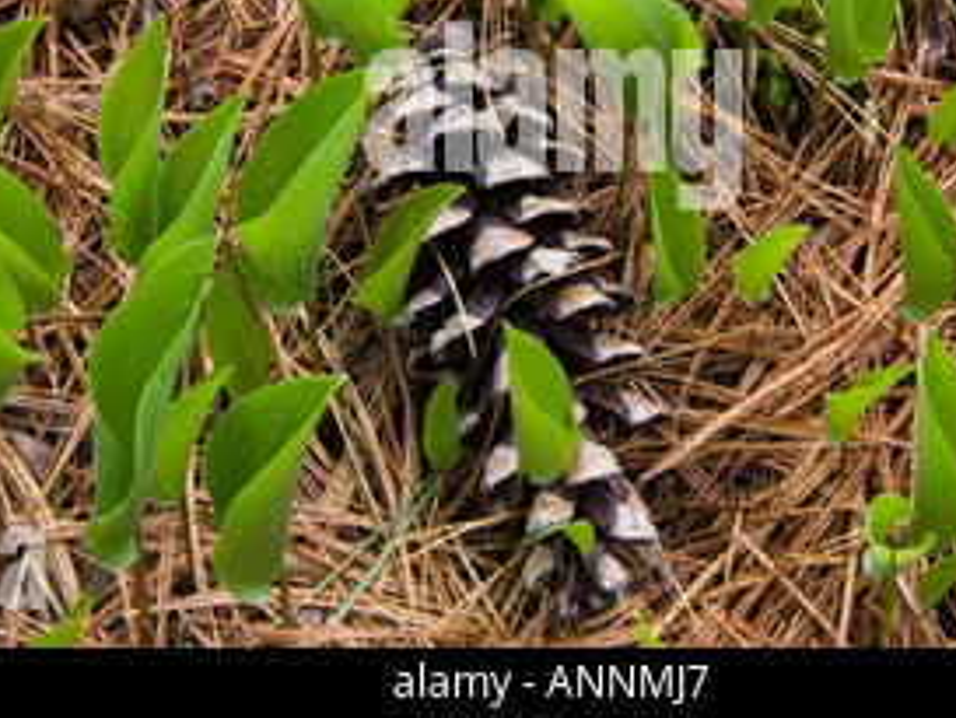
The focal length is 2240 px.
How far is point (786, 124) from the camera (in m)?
0.561
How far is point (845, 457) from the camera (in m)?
0.501
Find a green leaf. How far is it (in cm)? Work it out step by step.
Position in the image: (138, 394)
Endpoints: (99, 558), (176, 250)
Apparent size = √((176 - 99)² + (558 - 250)²) = 317 px
Physical size ≈ 5.8 cm
Distance = focal length · physical size / apparent size = 2240 · 5.8 / 317 = 41.0 cm
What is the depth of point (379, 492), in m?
0.503
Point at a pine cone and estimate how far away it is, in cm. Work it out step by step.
Position in the image: (516, 285)
Endpoints: (439, 47), (607, 600)
Apparent size = √((607 - 439)² + (600 - 47)²) = 578 px
Physical size ≈ 13.1 cm
Distance = focal length · physical size / apparent size = 2240 · 13.1 / 578 = 50.8 cm
